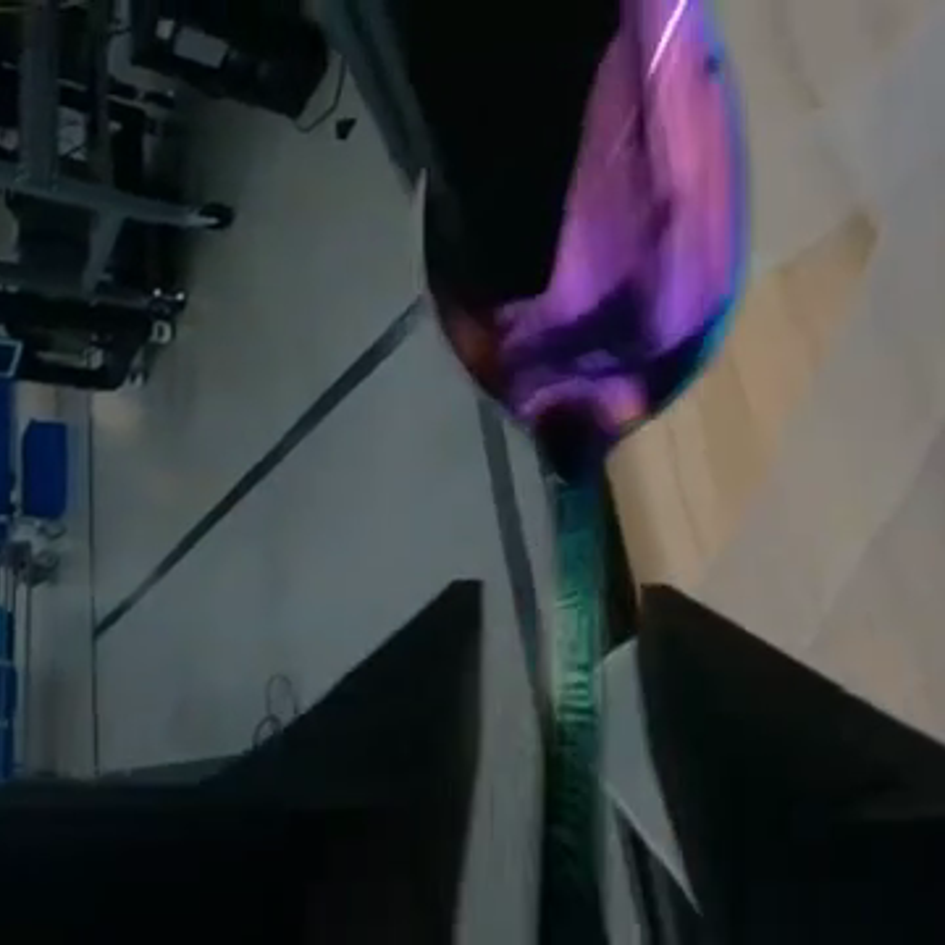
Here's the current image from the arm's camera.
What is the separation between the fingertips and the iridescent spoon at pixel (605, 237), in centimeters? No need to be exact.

5 cm

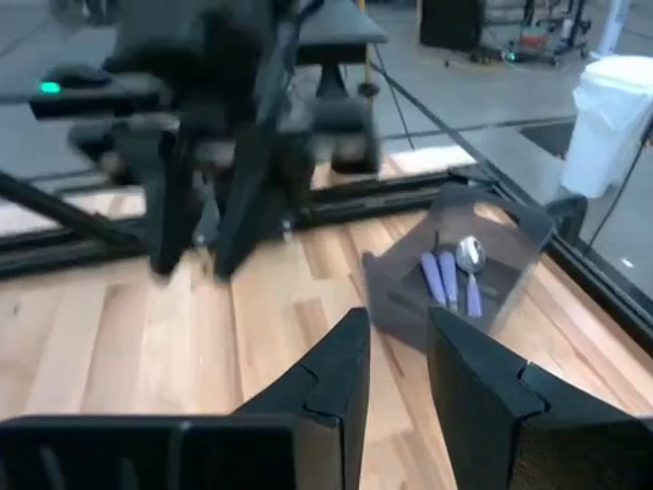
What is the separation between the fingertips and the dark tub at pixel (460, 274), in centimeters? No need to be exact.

42 cm

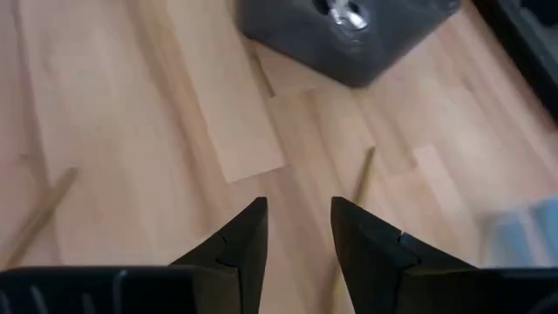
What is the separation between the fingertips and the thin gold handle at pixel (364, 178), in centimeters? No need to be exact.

10 cm

